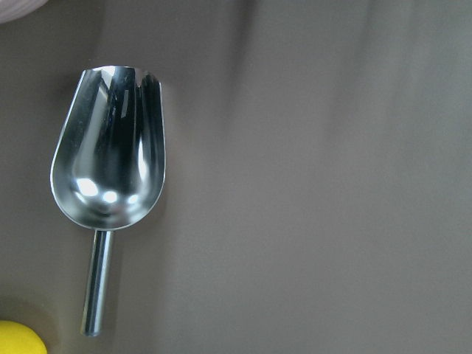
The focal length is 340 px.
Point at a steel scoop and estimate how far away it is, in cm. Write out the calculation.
Position in the image: (108, 166)
Opposite edges: (51, 184), (147, 213)
Span in the image = sqrt((147 - 51)**2 + (213 - 184)**2) = 100 px
Real span ~ 8.4 cm
Distance from the camera = focal length * real span / span in the image = 340 * 8.4 / 100 = 28.6 cm
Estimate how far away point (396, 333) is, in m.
0.355
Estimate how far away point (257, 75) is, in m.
0.313
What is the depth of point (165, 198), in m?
0.330
